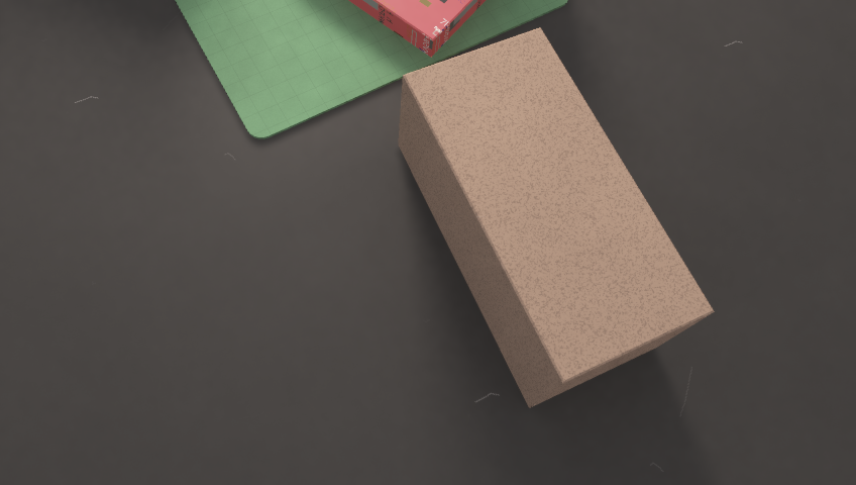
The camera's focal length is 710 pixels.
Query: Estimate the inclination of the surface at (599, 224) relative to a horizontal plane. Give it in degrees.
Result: 0 deg
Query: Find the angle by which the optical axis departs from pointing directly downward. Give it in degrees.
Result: 22 deg
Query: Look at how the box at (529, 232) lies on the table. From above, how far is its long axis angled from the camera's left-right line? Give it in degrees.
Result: 65 deg
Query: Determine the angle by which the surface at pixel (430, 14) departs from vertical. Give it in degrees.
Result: 90 deg
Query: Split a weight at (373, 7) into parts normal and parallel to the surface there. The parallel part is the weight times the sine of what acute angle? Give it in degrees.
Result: 89 deg
